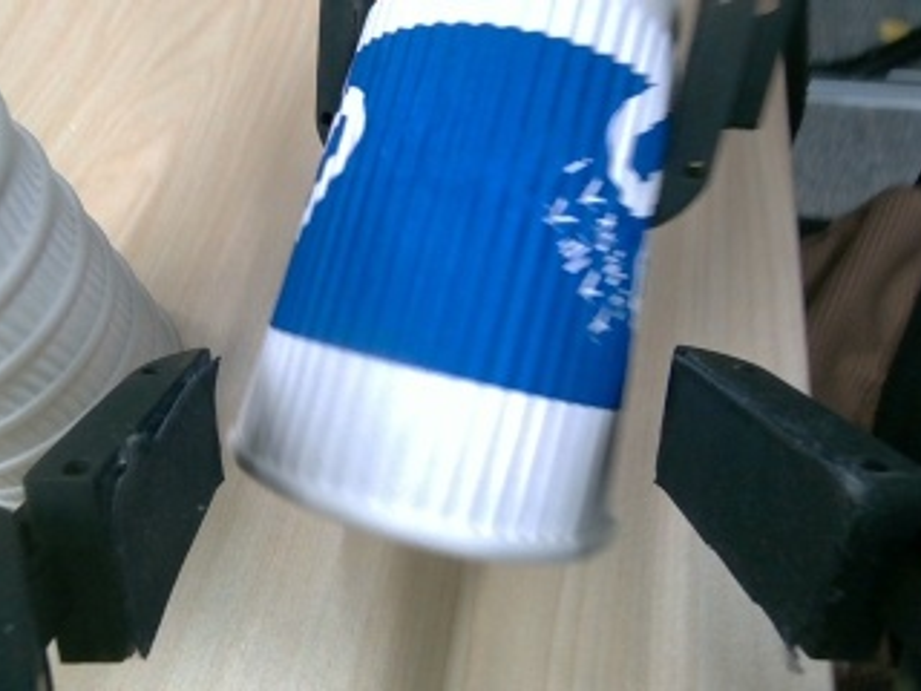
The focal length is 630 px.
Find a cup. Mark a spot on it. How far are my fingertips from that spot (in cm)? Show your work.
Where the fingertips would meet: pixel (433, 387), depth ≈ 11.4 cm
Cup: pixel (433, 404), depth ≈ 9.2 cm
Ahead = object depth - fingertip depth = 9.2 - 11.4 = -2.2 cm
Right of the fingertips ≈ -0.2 cm
Down from the fingertips ≈ 0.1 cm
Straight-line distance = sqrt(ahead^2 + right^2 + down^2) = sqrt((-2.2)^2 + (-0.2)^2 + 0.1^2) = 2.2 cm
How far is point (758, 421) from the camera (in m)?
0.07
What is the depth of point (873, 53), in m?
1.06
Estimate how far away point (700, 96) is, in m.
0.10
